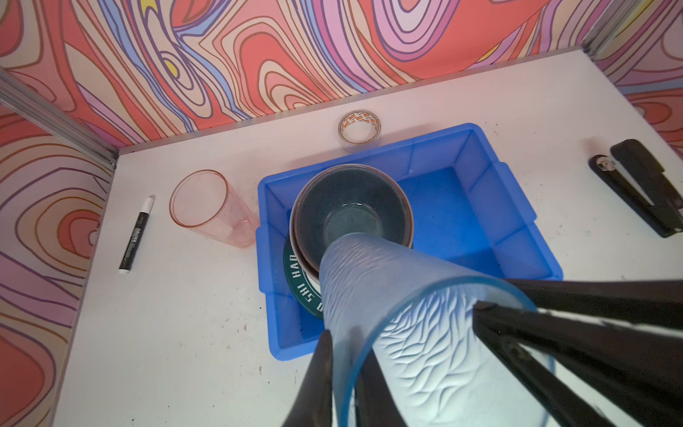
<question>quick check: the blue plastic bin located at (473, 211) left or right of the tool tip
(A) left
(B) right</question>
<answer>(B) right</answer>
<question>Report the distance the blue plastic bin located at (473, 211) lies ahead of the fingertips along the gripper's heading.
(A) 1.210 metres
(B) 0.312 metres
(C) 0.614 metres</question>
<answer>(B) 0.312 metres</answer>
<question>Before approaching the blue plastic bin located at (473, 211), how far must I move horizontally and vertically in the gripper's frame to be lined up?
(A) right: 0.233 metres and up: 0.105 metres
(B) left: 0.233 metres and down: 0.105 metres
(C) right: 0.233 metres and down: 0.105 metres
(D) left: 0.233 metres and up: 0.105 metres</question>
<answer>(C) right: 0.233 metres and down: 0.105 metres</answer>
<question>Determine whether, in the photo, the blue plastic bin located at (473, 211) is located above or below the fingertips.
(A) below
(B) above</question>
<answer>(B) above</answer>
